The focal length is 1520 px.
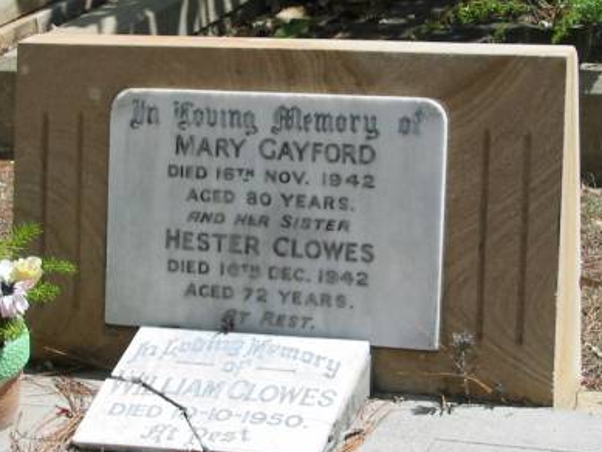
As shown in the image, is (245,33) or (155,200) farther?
(245,33)

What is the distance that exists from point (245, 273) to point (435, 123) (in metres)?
0.75

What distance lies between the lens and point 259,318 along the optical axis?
15.3ft

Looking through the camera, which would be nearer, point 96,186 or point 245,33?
point 96,186

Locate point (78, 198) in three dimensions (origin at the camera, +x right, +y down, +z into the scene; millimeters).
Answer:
(-711, -86, 4846)

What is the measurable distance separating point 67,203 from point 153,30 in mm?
3807

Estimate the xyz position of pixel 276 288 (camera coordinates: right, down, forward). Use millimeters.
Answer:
(-76, 191, 4645)

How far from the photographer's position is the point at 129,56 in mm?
4764

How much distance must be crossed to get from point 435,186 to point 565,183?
0.38 metres

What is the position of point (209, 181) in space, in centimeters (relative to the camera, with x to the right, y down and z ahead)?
(-28, -14, 468)

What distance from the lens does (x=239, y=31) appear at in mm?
9623

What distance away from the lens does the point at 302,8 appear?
33.1 feet

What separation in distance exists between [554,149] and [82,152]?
4.87ft

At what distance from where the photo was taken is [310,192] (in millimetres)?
4592

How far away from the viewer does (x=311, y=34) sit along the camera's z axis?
373 inches

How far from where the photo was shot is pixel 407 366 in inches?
181

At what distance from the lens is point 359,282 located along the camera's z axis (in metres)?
4.58

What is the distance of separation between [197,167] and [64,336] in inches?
28.7

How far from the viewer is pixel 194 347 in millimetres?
4603

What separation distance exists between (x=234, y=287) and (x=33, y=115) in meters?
0.88

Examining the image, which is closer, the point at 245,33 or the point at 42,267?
the point at 42,267
